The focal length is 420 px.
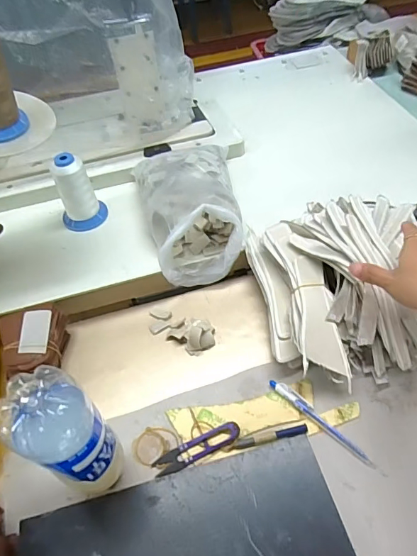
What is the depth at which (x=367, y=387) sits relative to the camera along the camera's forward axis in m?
0.490

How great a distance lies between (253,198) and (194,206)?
183 millimetres

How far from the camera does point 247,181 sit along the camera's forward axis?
0.714m

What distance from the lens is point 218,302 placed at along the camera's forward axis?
23.14 inches

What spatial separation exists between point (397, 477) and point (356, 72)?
2.531 feet

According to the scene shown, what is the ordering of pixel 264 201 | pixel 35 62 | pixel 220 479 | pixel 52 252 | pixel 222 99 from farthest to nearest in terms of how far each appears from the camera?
pixel 222 99, pixel 264 201, pixel 52 252, pixel 35 62, pixel 220 479

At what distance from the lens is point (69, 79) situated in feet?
1.882

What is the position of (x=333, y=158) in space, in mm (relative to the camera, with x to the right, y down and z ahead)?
(209, -199, 696)

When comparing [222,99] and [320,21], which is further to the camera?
[320,21]

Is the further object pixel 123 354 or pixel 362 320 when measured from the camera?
pixel 123 354

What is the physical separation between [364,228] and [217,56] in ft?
7.425

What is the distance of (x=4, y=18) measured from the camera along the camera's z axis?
511mm

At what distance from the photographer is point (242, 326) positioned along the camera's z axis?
559 millimetres

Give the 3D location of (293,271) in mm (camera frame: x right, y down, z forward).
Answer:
(108, -9, 528)

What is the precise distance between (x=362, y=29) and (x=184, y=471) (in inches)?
48.77

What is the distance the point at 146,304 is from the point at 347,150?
1.373 ft

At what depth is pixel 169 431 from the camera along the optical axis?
473 mm

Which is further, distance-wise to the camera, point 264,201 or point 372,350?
point 264,201

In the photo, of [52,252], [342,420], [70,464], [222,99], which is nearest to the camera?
[70,464]

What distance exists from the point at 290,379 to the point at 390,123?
498mm

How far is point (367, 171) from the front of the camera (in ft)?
2.189

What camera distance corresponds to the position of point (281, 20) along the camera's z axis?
1.225 metres

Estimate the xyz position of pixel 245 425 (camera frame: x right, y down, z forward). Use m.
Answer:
(0.041, 0.167, 0.472)
